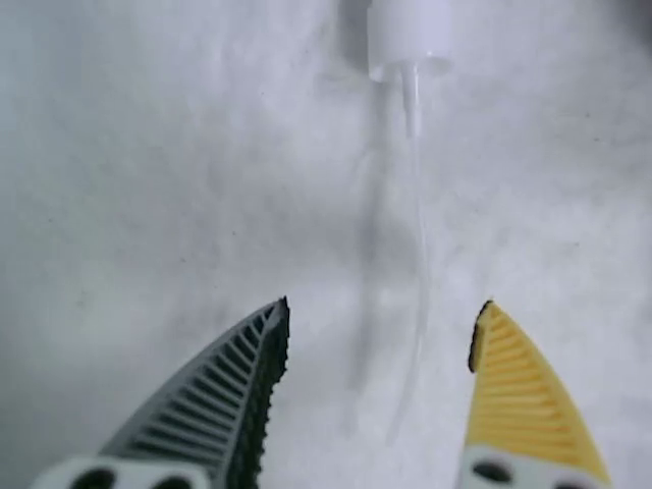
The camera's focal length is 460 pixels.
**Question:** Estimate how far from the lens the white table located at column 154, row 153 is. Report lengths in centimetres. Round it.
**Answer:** It's 14 centimetres away.

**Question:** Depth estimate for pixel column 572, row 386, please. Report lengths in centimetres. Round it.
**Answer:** I'd estimate 14 centimetres.

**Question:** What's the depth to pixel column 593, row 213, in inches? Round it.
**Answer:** Estimated at 5 inches.

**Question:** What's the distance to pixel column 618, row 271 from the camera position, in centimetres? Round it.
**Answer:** I'd say 14 centimetres.

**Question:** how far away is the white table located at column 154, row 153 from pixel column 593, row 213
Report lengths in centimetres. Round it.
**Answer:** Roughly 13 centimetres.

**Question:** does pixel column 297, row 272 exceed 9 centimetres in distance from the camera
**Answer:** yep

